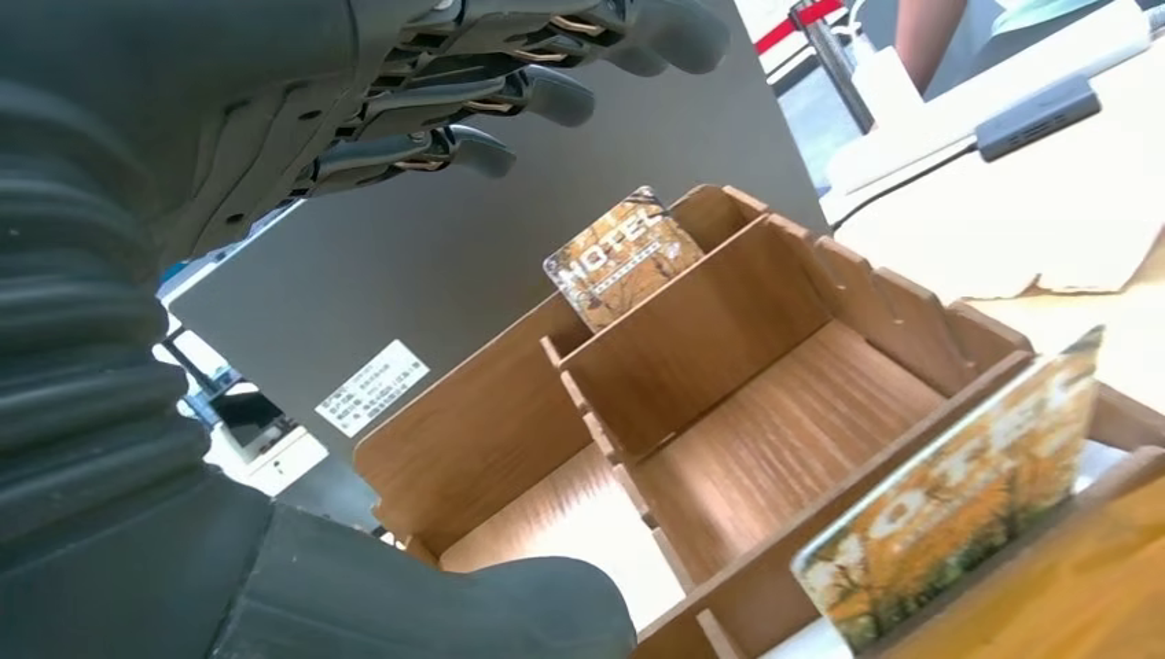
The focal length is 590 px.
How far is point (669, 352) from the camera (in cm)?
22.1
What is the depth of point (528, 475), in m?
0.25
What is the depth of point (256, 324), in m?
0.32
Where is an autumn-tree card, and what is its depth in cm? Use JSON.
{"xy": [632, 250], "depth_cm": 23.5}
